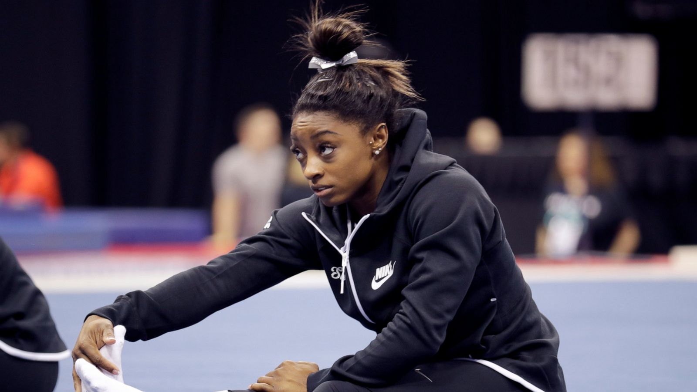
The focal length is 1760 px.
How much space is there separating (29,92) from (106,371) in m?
13.8

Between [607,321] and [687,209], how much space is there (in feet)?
20.6

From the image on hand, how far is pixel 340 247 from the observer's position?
13.2 feet

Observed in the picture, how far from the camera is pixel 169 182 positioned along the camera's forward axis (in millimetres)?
17656

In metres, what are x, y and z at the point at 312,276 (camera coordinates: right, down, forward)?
(-0.25, 0.55, 11.98)

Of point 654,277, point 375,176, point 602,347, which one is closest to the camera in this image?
point 375,176

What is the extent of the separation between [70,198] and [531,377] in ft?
46.3

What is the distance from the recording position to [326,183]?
150 inches

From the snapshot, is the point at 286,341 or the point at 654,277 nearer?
the point at 286,341

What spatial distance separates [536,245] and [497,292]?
360 inches

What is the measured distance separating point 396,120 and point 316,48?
25 cm

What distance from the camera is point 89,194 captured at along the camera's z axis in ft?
57.8

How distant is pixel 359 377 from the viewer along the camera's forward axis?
365cm

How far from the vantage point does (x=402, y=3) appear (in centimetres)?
1859

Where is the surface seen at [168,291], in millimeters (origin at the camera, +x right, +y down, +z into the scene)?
(-416, 221, 4066)

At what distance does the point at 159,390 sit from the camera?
5832mm

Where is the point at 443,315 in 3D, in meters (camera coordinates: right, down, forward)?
(0.19, 0.24, 3.55)

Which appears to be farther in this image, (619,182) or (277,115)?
(277,115)

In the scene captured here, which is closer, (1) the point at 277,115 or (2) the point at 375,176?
(2) the point at 375,176

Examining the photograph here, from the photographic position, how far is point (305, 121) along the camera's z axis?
3787 millimetres

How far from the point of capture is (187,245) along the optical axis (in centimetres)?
1385

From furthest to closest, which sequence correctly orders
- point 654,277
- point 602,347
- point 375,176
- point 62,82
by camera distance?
point 62,82, point 654,277, point 602,347, point 375,176

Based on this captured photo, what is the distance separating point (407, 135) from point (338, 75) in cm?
23
